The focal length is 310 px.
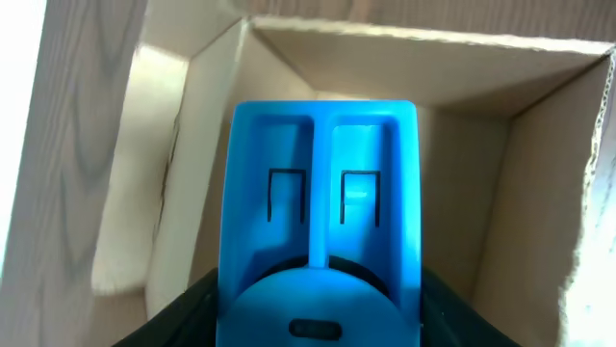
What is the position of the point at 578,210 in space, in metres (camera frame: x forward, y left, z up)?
(0.099, -0.086, -0.012)

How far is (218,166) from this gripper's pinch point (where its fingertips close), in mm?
72

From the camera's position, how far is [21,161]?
33.0 cm

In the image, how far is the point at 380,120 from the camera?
0.282 ft

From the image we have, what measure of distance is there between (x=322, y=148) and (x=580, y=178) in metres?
0.087

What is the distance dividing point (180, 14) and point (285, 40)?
6.1 centimetres

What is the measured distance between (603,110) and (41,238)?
435mm

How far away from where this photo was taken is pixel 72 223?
303mm

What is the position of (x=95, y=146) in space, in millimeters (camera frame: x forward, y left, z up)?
(299, 207, 26)

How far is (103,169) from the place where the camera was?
294 millimetres

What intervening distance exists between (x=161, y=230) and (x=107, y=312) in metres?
0.120

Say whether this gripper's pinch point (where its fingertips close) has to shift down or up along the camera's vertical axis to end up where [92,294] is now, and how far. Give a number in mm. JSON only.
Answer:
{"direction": "down", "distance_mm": 79}

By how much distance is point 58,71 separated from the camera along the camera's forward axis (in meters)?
0.318

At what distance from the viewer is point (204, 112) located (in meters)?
0.170

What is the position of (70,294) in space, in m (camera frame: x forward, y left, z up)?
(0.299, 0.232, -0.116)

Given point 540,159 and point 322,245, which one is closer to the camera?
point 322,245

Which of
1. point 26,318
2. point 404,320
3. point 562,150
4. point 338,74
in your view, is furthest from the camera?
point 26,318

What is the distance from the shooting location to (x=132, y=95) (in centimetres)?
23.4

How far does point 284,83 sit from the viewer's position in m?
0.183

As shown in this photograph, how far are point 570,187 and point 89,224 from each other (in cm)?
35.9

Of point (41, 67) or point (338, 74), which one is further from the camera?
point (41, 67)

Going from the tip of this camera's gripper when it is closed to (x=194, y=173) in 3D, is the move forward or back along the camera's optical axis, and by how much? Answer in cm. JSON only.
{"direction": "forward", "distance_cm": 7.1}

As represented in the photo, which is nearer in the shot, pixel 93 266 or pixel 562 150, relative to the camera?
pixel 562 150

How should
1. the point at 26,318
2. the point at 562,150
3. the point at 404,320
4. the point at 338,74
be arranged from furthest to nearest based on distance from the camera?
1. the point at 26,318
2. the point at 338,74
3. the point at 562,150
4. the point at 404,320

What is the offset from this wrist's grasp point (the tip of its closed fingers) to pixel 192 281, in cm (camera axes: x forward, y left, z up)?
(5.0, 5.4, -1.6)

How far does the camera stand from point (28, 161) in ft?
1.073
